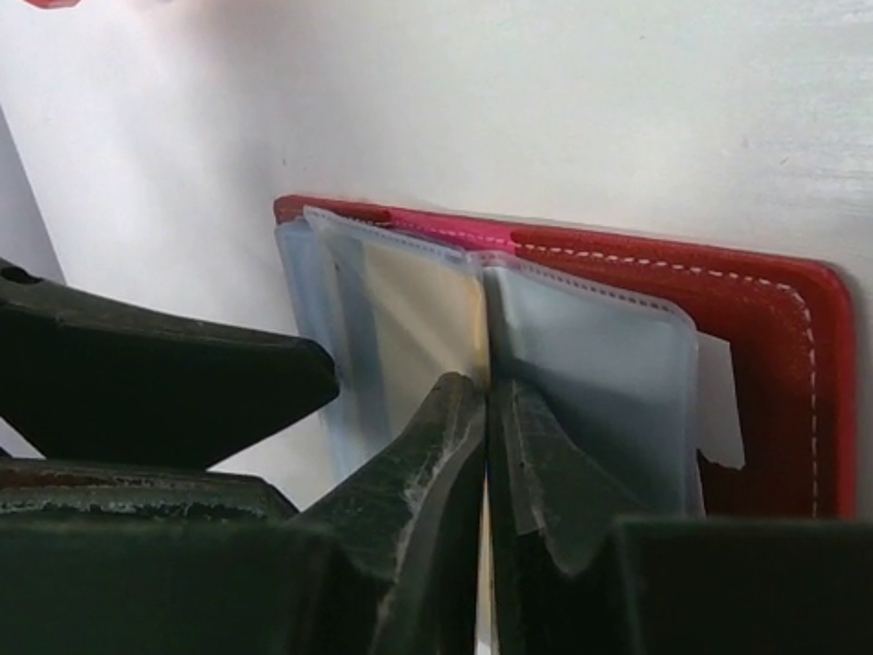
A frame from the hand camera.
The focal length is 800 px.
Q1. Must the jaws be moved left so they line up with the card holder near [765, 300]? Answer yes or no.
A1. no

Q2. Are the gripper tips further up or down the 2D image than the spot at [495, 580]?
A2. up

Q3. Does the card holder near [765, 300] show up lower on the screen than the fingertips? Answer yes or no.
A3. no

